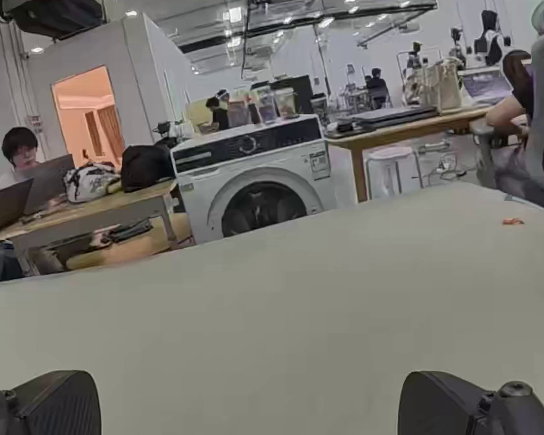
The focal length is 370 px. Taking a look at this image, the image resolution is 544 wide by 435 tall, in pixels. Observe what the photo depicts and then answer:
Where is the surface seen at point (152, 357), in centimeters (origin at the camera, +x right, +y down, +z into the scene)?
(-19.7, 23.6, 56.5)

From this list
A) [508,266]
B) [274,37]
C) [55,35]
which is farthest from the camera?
[274,37]

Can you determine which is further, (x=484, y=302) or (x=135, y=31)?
(x=135, y=31)

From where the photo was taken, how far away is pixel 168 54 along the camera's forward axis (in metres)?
6.717

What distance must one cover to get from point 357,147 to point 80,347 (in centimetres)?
117.4

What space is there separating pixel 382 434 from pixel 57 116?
674.2cm

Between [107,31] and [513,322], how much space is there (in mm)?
6722

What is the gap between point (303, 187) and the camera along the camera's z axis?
55.85 inches

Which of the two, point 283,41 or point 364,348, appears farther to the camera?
point 283,41

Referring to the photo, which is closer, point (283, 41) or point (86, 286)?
point (86, 286)

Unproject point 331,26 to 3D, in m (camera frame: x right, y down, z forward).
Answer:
(1.376, -4.252, 7.473)

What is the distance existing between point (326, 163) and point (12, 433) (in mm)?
1392

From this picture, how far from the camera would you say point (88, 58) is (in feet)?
17.716

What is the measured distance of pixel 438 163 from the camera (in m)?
3.324

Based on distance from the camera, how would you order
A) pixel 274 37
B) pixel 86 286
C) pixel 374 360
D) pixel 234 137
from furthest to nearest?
1. pixel 274 37
2. pixel 234 137
3. pixel 86 286
4. pixel 374 360

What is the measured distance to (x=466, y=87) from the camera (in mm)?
1611

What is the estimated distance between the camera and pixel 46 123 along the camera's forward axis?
5481 millimetres

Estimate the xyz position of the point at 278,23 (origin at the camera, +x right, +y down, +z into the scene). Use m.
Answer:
(0.201, -4.352, 7.532)

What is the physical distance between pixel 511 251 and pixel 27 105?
6757 mm

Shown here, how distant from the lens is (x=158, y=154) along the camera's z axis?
1353 millimetres

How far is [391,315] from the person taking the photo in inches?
21.57

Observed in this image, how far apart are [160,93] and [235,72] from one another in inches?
99.70

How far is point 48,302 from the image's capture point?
0.890 m
